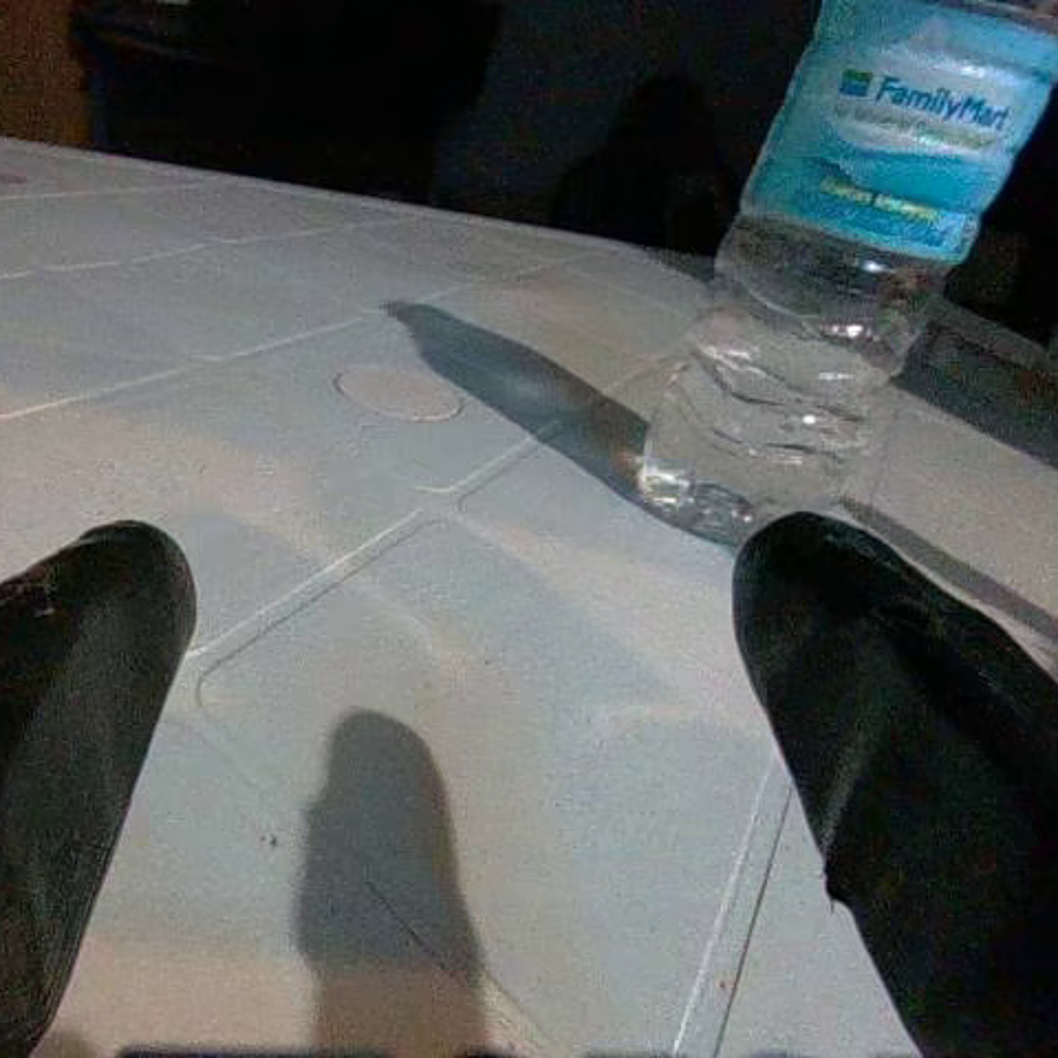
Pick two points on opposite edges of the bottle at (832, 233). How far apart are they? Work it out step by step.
Real size ≈ 5.8 cm
Opposite edges: (746, 187), (938, 290)
Size in the image = √((938 − 746)² + (290 − 187)²) = 218 px
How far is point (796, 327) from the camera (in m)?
0.248
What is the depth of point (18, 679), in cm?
6.8
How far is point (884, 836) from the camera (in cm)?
7.6
